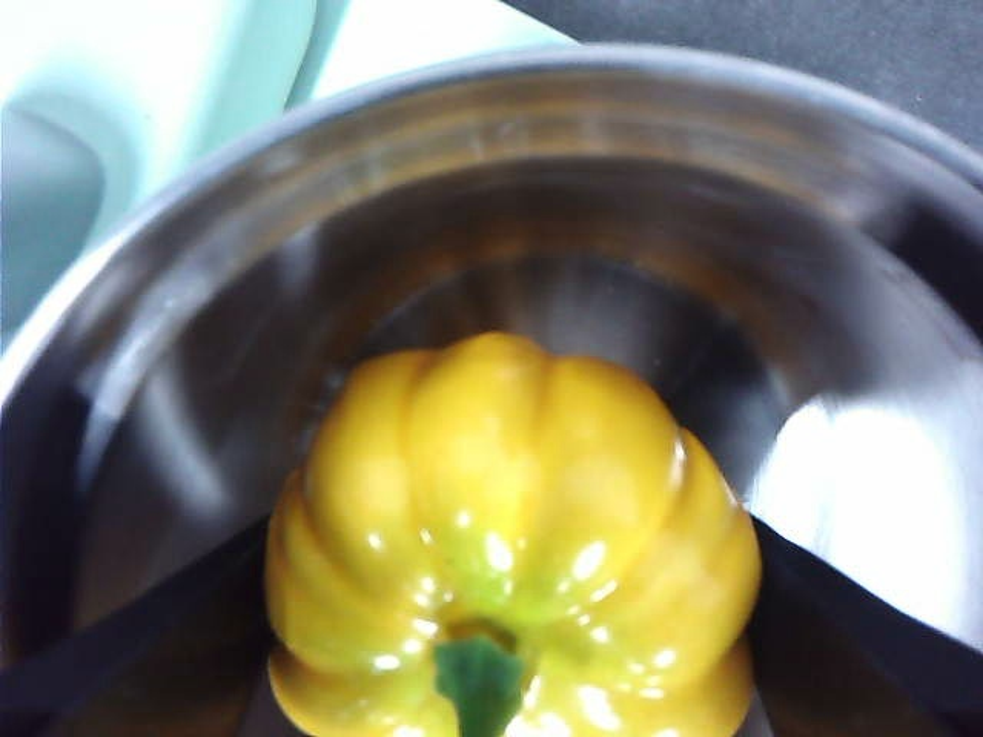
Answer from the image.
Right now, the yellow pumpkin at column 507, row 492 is 1.8 in from the gripper tips.
